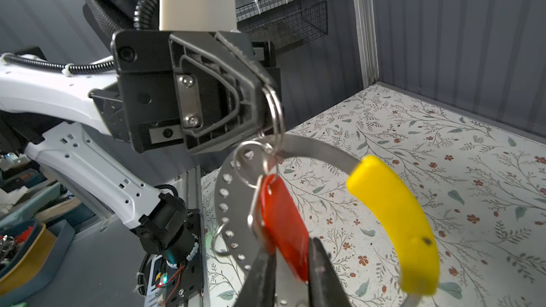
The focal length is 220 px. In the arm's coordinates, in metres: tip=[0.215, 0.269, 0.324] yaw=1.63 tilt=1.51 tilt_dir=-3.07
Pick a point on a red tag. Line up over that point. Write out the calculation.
Red tag: at (295, 249)
Going straight down, the gripper lands at: (289, 249)
Error right in the image ≈ 0.003 m
Error up in the image ≈ -0.001 m
Image right, in the arm's axes = (cos(yaw), sin(yaw)) = (cos(1.63), sin(1.63)) = (-0.059, 0.998)
Image up, in the arm's axes = (-sin(yaw), cos(yaw)) = (-0.998, -0.059)
Move = error right × image right + error up × image up = 0.003 × (-0.059, 0.998) + (-0.001) × (-0.998, -0.059) = (0.001, 0.003) m
Goal = tip + move = (0.215, 0.269) + (0.001, 0.003) = (0.216, 0.272) m
Length of the move = √(0.001² + 0.003²) = 0.003 m
Lined up before moving (within 0.02 m)? 0.003 < 0.02, so yes
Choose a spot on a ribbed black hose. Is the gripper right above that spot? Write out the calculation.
Ribbed black hose: at (148, 2)
Going straight down, the gripper lands at: (289, 249)
Error right in the image ≈ -0.076 m
Error up in the image ≈ 0.122 m
Image right, in the arm's axes = (cos(yaw), sin(yaw)) = (cos(1.63), sin(1.63)) = (-0.059, 0.998)
Image up, in the arm's axes = (-sin(yaw), cos(yaw)) = (-0.998, -0.059)
Move = error right × image right + error up × image up = -0.076 × (-0.059, 0.998) + 0.122 × (-0.998, -0.059) = (-0.117, -0.083) m
Goal = tip + move = (0.215, 0.269) + (-0.117, -0.083) = (0.098, 0.186) m
Length of the move = √((-0.117)² + (-0.083)²) = 0.143 m
Lined up (within 0.02 m)? 0.143 ≥ 0.02, so no
